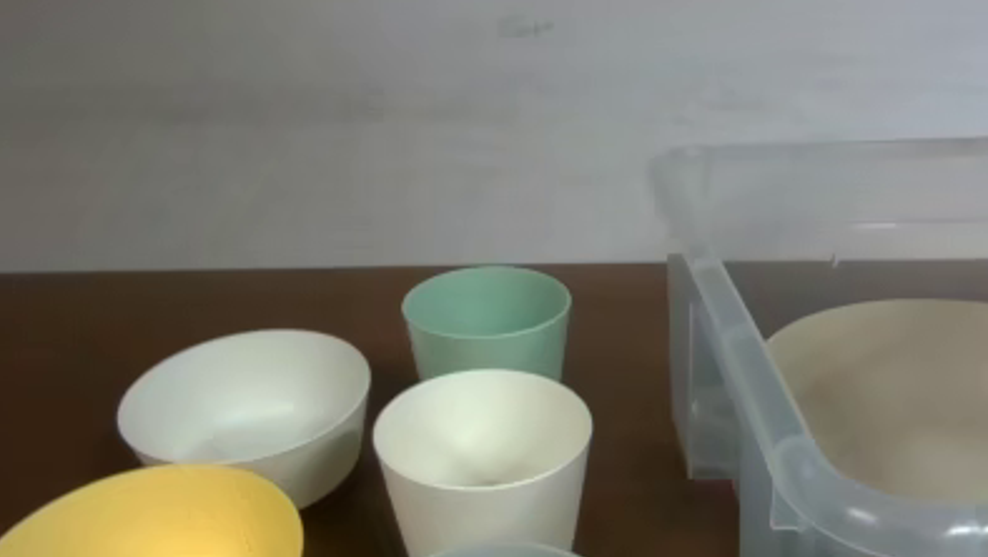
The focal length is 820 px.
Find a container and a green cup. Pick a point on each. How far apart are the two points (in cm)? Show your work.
Container: pixel (964, 219), depth ≈ 39.6 cm
Green cup: pixel (490, 309), depth ≈ 41.1 cm
Offset across the image ≈ 23.6 cm
Depth offset = 41.1 − 39.6 = 1.5 cm
Total distance = √(offset across the image² + depth offset²) = √(23.6² + 1.5²) = 23.6 cm
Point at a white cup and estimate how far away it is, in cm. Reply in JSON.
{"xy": [480, 435], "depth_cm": 33.1}
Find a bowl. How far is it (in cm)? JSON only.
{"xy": [156, 555], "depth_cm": 34.3}
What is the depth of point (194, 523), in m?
0.342
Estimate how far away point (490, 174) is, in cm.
60.3
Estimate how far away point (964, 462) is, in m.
0.377
